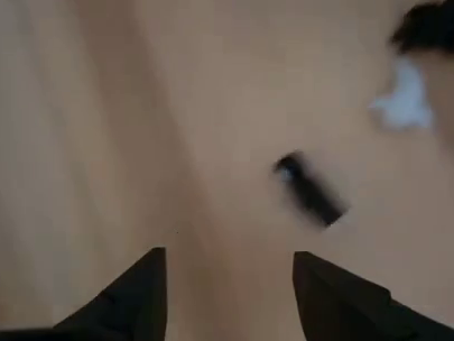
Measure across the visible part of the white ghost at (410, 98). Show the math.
Actual size ≈ 2.6 cm
Edges: (393, 129), (423, 77)
Size in pixels = sqrt((423 - 393)^2 + (129 - 77)^2) = 60 px
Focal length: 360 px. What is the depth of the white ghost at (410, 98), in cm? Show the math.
Depth = focal length * actual size / size in pixels = 360 * 2.6 / 60 = 15.6 cm
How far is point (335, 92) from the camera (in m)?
0.160
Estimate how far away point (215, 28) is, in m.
0.161
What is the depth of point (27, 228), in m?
0.160
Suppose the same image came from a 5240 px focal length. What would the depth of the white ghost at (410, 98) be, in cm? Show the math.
Depth = focal length * actual size / size in pixels = 5240 * 2.6 / 60 = 227.1 cm
